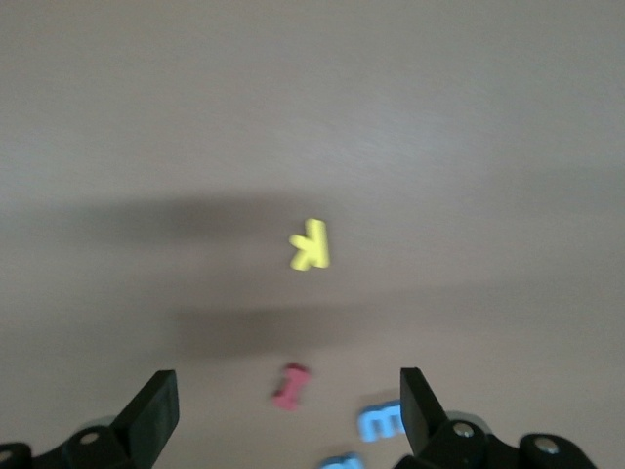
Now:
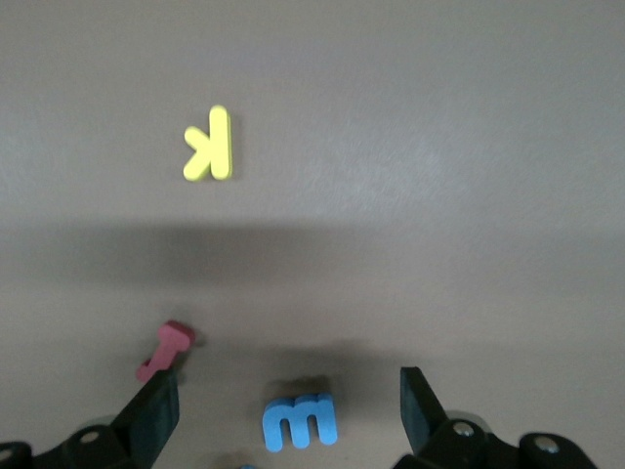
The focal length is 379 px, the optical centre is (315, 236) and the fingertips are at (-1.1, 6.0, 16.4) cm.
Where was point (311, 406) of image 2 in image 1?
[392, 409]
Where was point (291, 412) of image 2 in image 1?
[378, 415]
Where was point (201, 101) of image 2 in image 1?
[298, 215]
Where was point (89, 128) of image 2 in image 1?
[221, 241]
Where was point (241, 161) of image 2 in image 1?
[333, 254]
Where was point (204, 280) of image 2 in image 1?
[314, 335]
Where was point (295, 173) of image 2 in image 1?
[372, 258]
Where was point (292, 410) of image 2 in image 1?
[379, 413]
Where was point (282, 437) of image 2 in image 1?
[373, 431]
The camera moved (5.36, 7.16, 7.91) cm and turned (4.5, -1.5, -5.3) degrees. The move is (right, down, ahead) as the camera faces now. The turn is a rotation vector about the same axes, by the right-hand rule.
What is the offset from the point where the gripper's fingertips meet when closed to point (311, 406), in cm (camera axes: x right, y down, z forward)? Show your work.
In image 1: (392, 409)
Lens distortion: small
Without the rotation = (392, 409) rotated by (-4.5, 1.5, 5.3) degrees = (387, 455)
Shift in x = 387 − 311 = 76 px
Pixels from centre = 387 − 315 = 72 px
Depth = (focal length × move right − pixels from centre × move ahead) ÷ shift = (379 × 5.36 − 72 × 7.91) ÷ 76 = (2031.44 − 569.52) ÷ 76 = 1461.92 ÷ 76 = 19.2 cm
Right of the camera = (x − centre x) × depth ÷ focal length = (311 − 315) × 19.2 ÷ 379 = -0.2 cm
Down from the camera = (y − centre y) × depth ÷ focal length = (406 − 236) × 19.2 ÷ 379 = 8.6 cm
Offset = (right, down, depth) − fingertips = (-0.2, 8.6, 19.2) − (-1.1, 6.0, 16.4) = (0.9, 2.6, 2.8) cm
Would the fingertips close on that exact spot? no
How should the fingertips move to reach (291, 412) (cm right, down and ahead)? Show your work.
In image 1: (378, 415)
Lens distortion: small
Without the rotation = (378, 415) rotated by (-4.5, 1.5, 5.3) degrees = (372, 460)
Shift in x = 372 − 291 = 81 px
Pixels from centre = 372 − 315 = 57 px
Depth = (focal length × move right − pixels from centre × move ahead) ÷ shift = (379 × 5.36 − 57 × 7.91) ÷ 81 = (2031.44 − 450.87) ÷ 81 = 1580.57 ÷ 81 = 19.5 cm
Right of the camera = (x − centre x) × depth ÷ focal length = (291 − 315) × 19.5 ÷ 379 = -1.2 cm
Down from the camera = (y − centre y) × depth ÷ focal length = (412 − 236) × 19.5 ÷ 379 = 9.1 cm
Offset = (right, down, depth) − fingertips = (-1.2, 9.1, 19.5) − (-1.1, 6.0, 16.4) = (-0.1, 3.1, 3.1) cm
Would the fingertips close on that exact spot? no
